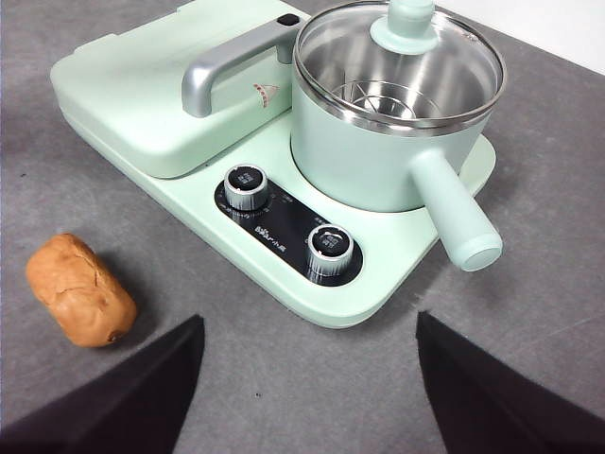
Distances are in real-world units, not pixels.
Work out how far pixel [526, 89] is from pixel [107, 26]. Around 22.5 inches
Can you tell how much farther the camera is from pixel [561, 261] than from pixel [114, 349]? Around 3.1 inches
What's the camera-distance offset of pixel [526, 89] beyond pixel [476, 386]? Around 18.9 inches
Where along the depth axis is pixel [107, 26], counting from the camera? Around 23.1 inches
